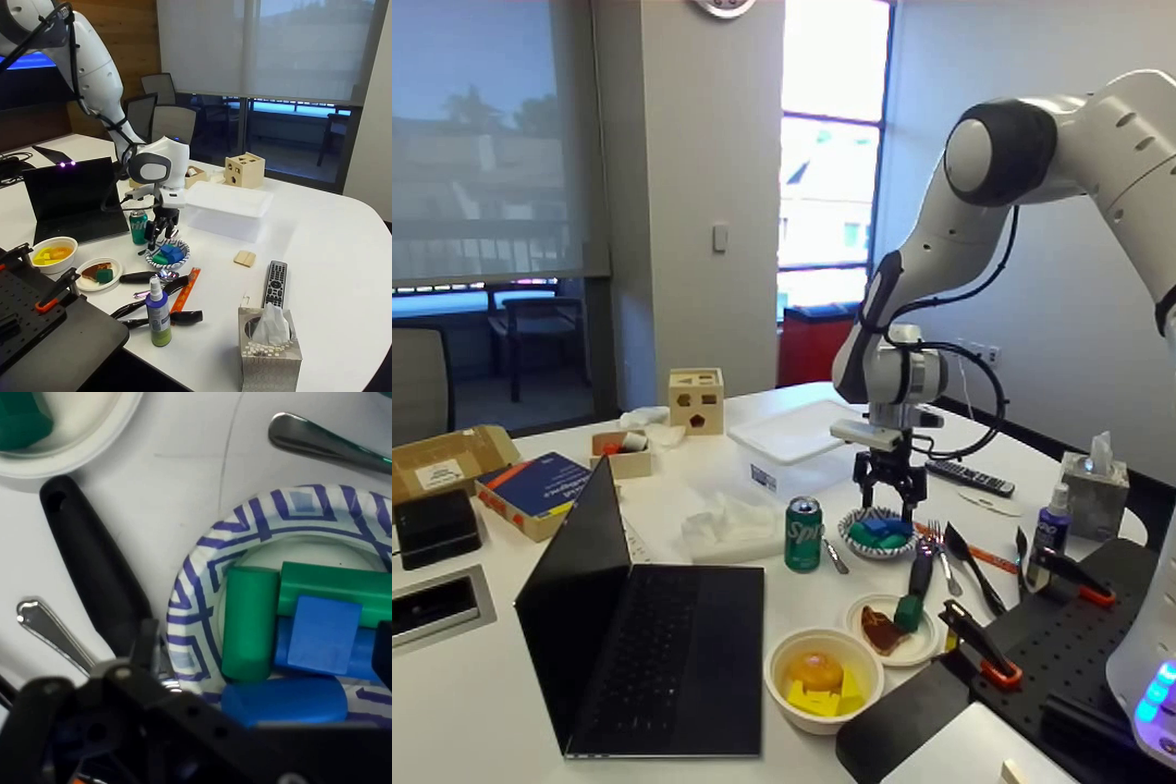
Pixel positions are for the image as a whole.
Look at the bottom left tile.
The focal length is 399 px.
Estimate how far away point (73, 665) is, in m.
0.263
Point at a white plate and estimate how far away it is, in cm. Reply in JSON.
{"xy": [81, 454], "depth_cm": 22.5}
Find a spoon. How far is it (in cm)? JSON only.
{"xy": [361, 454], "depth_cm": 21.4}
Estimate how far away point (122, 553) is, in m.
0.245
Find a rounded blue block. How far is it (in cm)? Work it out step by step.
Pixel: (282, 700)
Opposite edges: (220, 703), (345, 698)
Size in pixels = √((345 − 220)² + (703 − 698)²) = 125 px
Actual size ≈ 6.1 cm
Distance from the camera = focal length × actual size ÷ size in pixels = 399 × 6.1 ÷ 125 = 19.5 cm
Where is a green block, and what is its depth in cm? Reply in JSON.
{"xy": [11, 420], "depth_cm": 20.6}
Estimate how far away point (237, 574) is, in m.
0.202
